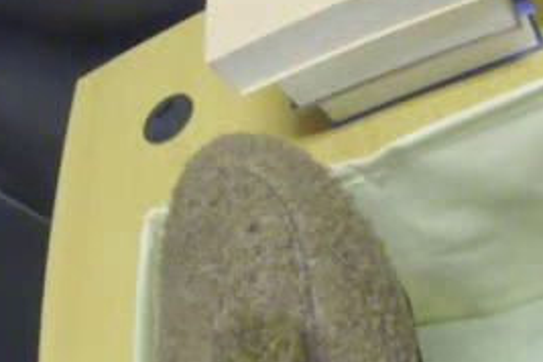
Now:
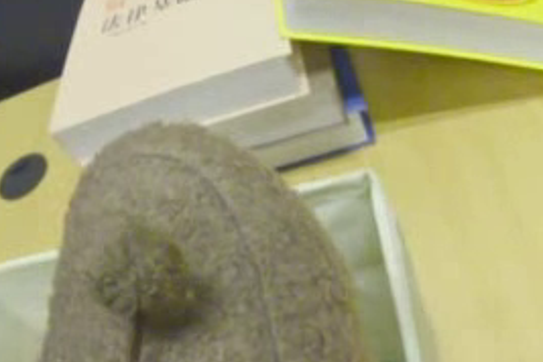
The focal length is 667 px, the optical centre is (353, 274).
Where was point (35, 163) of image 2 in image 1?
[180, 103]
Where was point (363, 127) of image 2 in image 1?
[532, 31]
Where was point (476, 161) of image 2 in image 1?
out of view
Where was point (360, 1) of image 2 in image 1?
out of view
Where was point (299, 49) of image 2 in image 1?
out of view
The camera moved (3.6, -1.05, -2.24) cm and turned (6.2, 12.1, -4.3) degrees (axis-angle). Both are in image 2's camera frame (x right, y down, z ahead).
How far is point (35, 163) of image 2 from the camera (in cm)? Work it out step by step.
Match in image 1: (180, 103)
Lens distortion: too large to triangulate
Estimated depth ~ 57.4 cm
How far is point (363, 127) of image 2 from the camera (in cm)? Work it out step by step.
Match in image 1: (532, 31)
Lens distortion: too large to triangulate
Estimated depth ~ 46.7 cm
